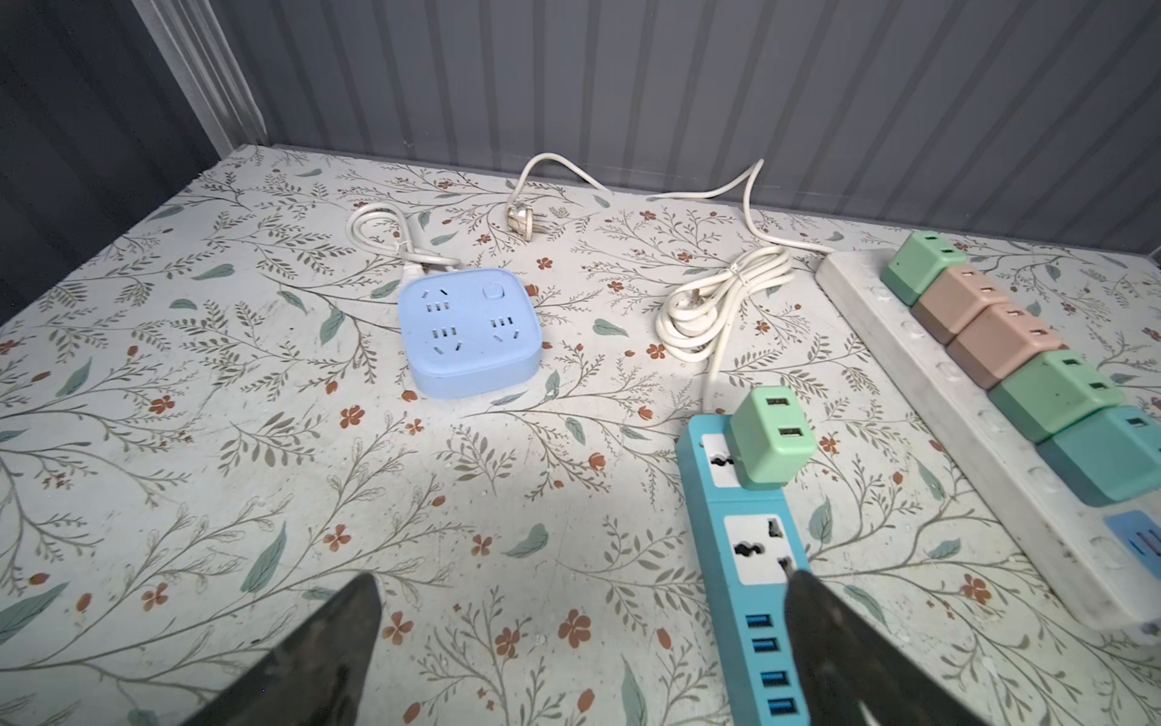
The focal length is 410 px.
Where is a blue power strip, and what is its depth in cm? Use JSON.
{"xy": [753, 567], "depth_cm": 21.7}
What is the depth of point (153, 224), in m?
0.40
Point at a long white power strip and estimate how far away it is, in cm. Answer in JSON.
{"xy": [880, 315], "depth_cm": 34.8}
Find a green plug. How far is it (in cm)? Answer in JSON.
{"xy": [771, 440], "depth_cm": 21.2}
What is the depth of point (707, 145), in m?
0.49
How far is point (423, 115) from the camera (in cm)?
50.3
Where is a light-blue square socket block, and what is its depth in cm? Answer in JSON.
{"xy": [468, 333], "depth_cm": 29.6}
